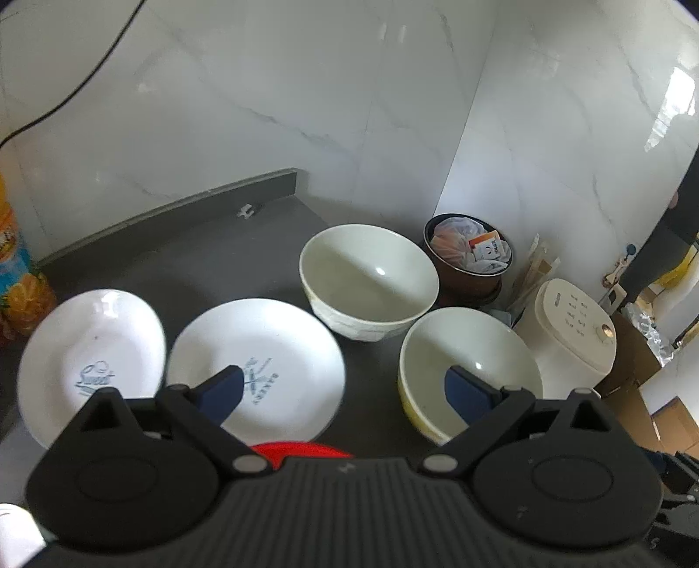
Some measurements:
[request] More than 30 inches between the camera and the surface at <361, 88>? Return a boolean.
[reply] false
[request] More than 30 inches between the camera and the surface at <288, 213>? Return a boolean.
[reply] false
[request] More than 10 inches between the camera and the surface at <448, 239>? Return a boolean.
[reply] true
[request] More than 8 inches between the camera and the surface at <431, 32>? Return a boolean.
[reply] true
